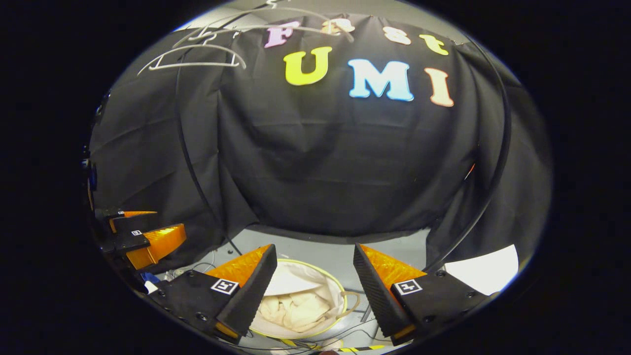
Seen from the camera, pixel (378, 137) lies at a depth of 77.0 centimetres.
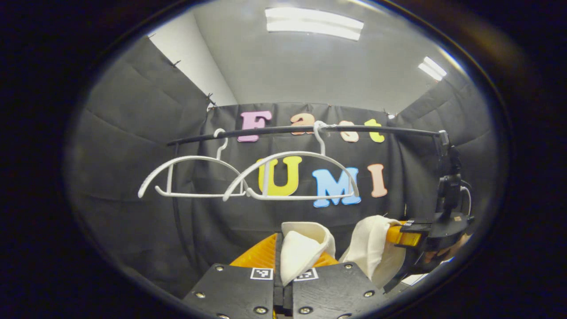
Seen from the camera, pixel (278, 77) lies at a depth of 203.2 centimetres.
